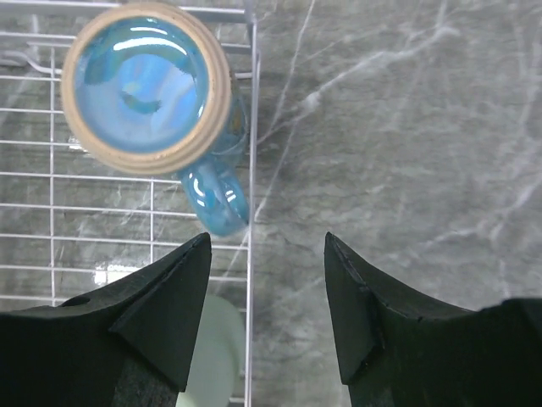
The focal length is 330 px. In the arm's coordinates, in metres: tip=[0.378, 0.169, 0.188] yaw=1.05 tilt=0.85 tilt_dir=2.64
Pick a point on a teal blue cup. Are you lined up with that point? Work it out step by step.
Teal blue cup: pixel (146, 87)
Going straight down, the gripper lands at: (278, 217)
Offset right in the picture ≈ -0.057 m
Offset up in the picture ≈ 0.071 m
Picture right, in the arm's axes = (cos(yaw), sin(yaw)) = (cos(1.05), sin(1.05)) = (0.498, 0.867)
Picture up, in the arm's axes = (-sin(yaw), cos(yaw)) = (-0.867, 0.498)
Move = offset right · picture right + offset up · picture up = -0.057 · (0.498, 0.867) + 0.071 · (-0.867, 0.498) = (-0.090, -0.014) m
Target = tip + move = (0.378, 0.169) + (-0.090, -0.014) = (0.288, 0.155) m
Distance to move = √((-0.090)² + (-0.014)²) = 0.091 m
Lined up (within 0.02 m)? 0.091 ≥ 0.02, so no
